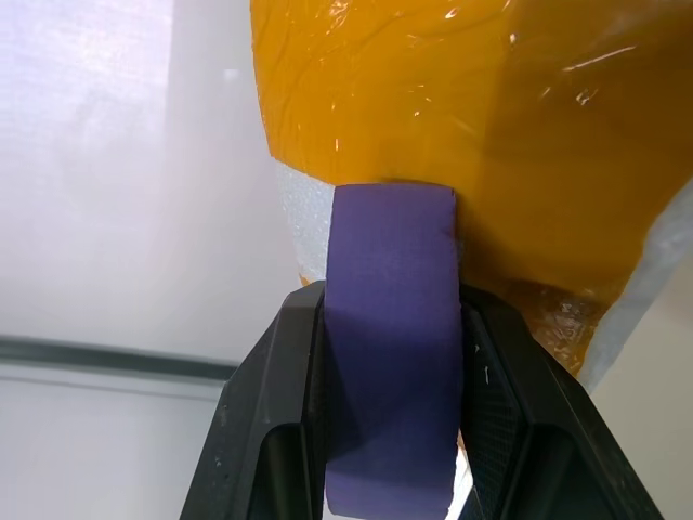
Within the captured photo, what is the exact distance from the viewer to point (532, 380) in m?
0.064

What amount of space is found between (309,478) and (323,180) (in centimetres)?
7.1

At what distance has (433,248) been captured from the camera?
0.258 feet

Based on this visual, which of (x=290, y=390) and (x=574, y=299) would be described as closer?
(x=290, y=390)

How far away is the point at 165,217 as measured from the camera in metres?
0.508

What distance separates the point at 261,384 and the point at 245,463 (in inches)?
0.46

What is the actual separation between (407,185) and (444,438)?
0.155 ft

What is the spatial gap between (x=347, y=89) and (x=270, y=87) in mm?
29

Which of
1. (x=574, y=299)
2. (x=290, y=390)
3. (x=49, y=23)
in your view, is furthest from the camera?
(x=49, y=23)

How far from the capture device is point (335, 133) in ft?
0.340

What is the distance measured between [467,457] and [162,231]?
51.3 cm

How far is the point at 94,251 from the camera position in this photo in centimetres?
54.0

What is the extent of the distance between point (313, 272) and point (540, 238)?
0.235 feet

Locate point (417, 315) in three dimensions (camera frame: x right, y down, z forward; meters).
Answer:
(0.012, 0.009, 0.075)

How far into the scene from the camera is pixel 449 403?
0.238ft

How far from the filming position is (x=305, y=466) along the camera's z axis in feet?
0.205

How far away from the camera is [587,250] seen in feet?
0.265

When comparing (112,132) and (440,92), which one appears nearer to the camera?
(440,92)

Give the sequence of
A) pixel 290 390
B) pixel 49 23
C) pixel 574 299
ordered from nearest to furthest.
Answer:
1. pixel 290 390
2. pixel 574 299
3. pixel 49 23

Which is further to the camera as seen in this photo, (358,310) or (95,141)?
(95,141)

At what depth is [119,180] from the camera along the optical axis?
1.544 feet

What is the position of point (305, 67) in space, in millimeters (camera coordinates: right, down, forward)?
(-10, -47, 104)

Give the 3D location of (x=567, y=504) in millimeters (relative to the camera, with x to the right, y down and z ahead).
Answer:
(32, 35, 60)
